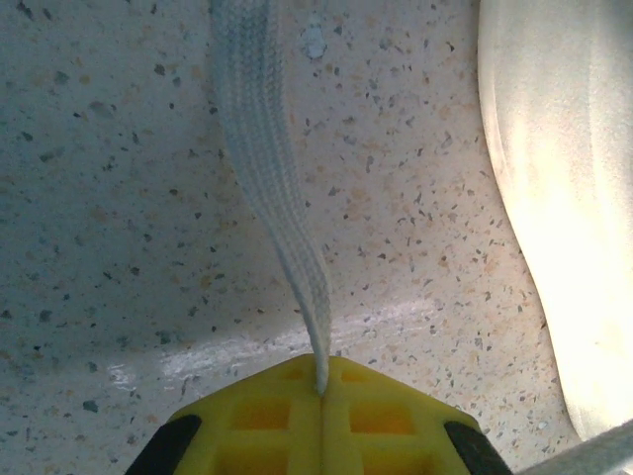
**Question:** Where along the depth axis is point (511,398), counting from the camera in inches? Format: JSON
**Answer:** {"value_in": 6.1}

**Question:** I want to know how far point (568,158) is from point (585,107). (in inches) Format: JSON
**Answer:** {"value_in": 0.7}

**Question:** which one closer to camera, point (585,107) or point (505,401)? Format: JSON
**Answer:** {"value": "point (585,107)"}

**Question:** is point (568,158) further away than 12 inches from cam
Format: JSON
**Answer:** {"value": false}

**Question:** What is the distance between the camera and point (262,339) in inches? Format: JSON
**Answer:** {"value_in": 4.6}

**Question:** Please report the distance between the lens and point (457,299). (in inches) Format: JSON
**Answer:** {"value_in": 5.3}

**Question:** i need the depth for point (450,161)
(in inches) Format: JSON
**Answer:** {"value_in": 4.8}

